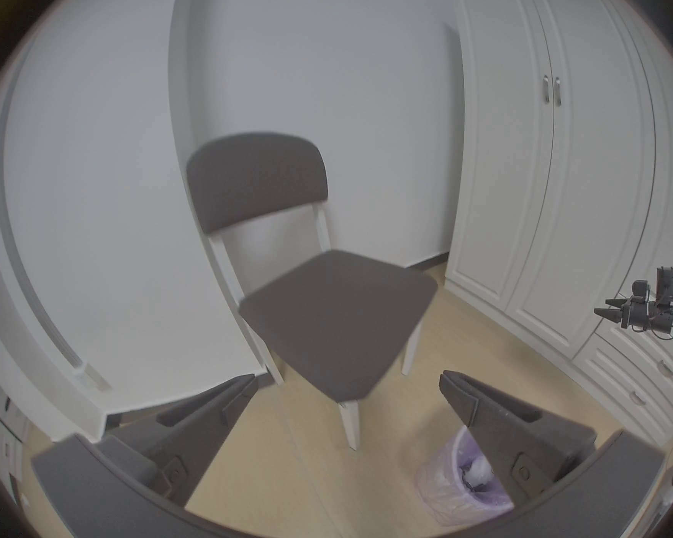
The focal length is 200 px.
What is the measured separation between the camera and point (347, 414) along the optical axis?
0.307 meters

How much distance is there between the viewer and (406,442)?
45.8 cm

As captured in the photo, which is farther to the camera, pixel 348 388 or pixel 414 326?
pixel 414 326

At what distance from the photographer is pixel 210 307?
1.579 feet

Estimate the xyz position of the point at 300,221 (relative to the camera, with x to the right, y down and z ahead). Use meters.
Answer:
(-0.146, -0.193, 0.791)

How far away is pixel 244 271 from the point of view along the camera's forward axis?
2.505 ft

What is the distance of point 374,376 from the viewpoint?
269mm

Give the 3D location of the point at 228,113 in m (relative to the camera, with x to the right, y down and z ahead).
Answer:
(-0.358, -0.517, 0.512)

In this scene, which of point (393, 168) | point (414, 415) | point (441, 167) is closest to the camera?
point (414, 415)

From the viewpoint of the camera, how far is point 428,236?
1171 millimetres

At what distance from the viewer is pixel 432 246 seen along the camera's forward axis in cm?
123.9

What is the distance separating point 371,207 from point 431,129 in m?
0.558

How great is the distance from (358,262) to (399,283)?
147mm

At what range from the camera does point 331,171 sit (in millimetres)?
761

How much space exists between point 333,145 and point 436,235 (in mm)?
875

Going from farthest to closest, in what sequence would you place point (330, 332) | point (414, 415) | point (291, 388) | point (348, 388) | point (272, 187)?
1. point (291, 388)
2. point (414, 415)
3. point (272, 187)
4. point (330, 332)
5. point (348, 388)

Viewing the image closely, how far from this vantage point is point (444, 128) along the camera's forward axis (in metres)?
0.882

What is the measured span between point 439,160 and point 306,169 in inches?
33.90

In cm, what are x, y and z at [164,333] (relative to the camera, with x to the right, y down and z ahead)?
(-49.1, 17.6, 44.3)

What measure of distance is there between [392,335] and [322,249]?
1.409ft

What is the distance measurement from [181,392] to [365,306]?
0.730 metres

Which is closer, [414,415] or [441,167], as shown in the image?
[414,415]

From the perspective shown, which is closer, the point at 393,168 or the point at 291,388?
the point at 291,388
